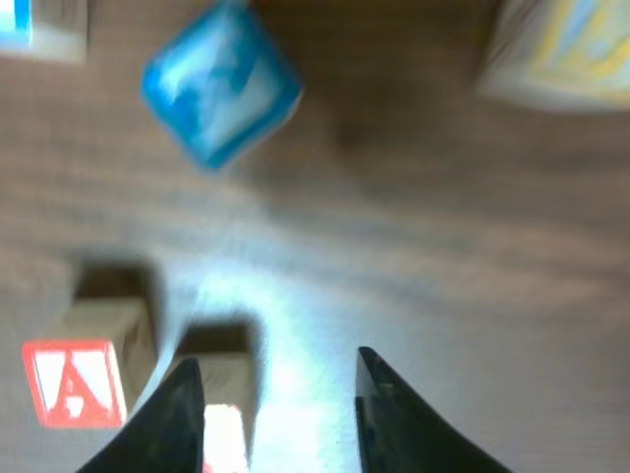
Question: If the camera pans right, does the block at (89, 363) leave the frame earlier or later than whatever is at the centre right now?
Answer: earlier

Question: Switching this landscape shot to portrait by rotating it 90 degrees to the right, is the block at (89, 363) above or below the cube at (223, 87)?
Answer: above

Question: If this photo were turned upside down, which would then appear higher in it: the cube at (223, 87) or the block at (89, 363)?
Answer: the block

